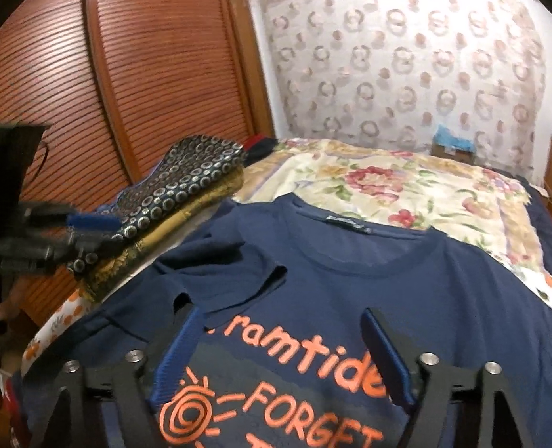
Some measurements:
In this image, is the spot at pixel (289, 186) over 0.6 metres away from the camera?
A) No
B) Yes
B) Yes

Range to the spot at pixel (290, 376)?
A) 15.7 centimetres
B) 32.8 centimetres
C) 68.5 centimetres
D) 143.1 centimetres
A) 15.7 centimetres

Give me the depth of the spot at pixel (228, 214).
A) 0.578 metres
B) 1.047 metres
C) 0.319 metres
C) 0.319 metres

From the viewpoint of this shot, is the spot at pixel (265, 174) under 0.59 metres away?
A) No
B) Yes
A) No

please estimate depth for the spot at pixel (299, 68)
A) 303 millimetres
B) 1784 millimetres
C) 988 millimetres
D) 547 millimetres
B) 1784 millimetres

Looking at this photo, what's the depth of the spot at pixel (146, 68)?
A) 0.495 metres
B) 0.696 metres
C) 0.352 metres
B) 0.696 metres

